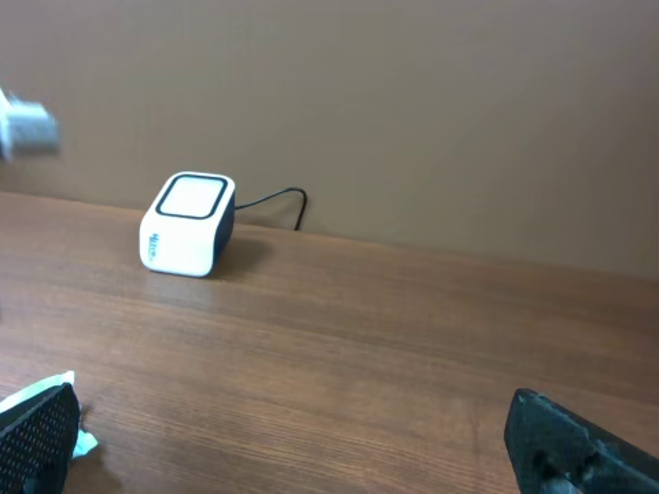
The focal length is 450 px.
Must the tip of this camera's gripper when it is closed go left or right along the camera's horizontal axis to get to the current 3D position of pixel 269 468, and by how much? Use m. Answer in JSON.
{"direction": "left", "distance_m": 0.031}

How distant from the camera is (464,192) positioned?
58.7 centimetres

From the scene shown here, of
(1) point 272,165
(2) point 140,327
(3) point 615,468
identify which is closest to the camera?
(3) point 615,468

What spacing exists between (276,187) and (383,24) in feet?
0.802

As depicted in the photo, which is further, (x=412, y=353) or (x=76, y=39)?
(x=76, y=39)

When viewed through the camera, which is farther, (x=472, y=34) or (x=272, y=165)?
(x=272, y=165)

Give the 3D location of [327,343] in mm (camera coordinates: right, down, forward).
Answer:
(-3, 90, 415)

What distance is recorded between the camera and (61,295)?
0.441 metres

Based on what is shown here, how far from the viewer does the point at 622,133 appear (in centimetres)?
53.2

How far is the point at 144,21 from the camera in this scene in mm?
550

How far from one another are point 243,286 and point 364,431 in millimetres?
224

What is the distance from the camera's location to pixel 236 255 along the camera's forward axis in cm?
55.5

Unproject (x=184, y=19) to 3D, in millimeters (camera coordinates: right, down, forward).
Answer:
(-182, -285, 542)

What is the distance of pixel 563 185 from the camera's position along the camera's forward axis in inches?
22.32

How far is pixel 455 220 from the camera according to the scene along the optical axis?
60.6 centimetres

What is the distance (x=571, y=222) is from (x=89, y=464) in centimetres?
58.0

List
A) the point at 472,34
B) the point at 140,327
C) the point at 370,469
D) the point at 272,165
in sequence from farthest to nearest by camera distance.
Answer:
the point at 272,165 > the point at 472,34 > the point at 140,327 > the point at 370,469

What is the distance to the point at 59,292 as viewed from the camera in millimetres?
446

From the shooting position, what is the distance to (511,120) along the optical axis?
54.1 centimetres

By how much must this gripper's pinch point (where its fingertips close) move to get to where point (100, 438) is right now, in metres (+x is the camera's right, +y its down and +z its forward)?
(-0.150, 0.098, 0.200)

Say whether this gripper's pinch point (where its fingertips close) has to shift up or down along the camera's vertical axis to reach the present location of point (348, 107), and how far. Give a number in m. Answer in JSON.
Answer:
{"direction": "up", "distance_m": 0.209}

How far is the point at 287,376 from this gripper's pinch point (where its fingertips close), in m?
0.286

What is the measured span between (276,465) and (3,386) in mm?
223

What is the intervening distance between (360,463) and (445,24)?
0.457 meters

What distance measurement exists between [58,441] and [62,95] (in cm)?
67.4

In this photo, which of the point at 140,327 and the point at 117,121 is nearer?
the point at 140,327

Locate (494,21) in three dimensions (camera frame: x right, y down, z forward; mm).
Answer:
(179, -246, 498)
